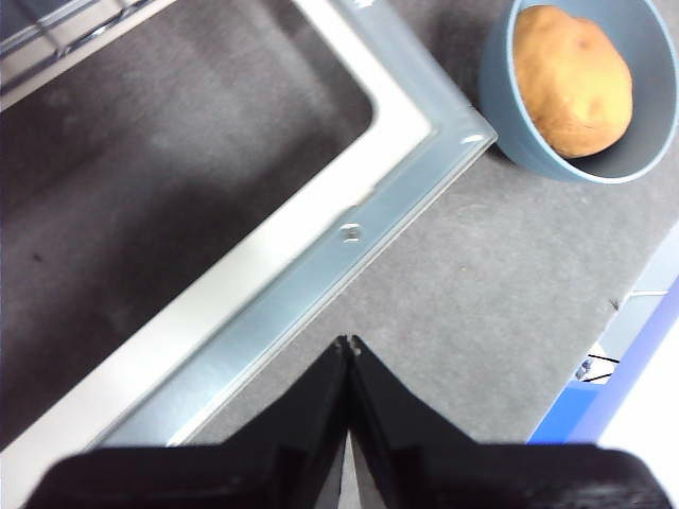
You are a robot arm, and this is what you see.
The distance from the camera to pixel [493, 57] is 25 centimetres.
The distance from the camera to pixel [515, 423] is 29 centimetres.
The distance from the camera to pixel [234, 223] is 24 centimetres.
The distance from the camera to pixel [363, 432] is 10 centimetres.
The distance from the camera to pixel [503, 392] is 29 centimetres.
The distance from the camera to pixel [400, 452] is 6 centimetres.
